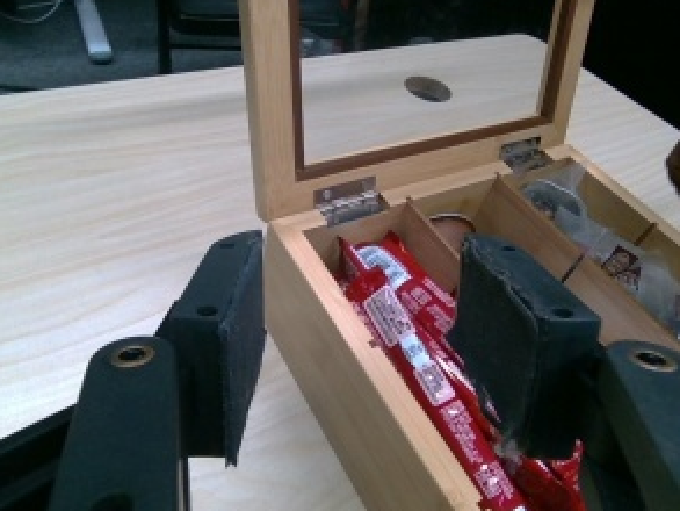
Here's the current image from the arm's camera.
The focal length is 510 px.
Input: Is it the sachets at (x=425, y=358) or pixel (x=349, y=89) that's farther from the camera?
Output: Pixel (x=349, y=89) is the more distant one.
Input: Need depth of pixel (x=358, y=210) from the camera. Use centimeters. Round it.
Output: Approximately 26 cm.
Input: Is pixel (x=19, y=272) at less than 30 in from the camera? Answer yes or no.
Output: Yes.
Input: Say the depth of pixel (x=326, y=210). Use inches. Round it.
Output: Around 10 in.
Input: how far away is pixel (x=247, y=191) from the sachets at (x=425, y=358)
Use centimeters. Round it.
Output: Estimated: 21 cm.
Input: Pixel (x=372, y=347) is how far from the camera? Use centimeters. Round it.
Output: I'd say 21 cm.
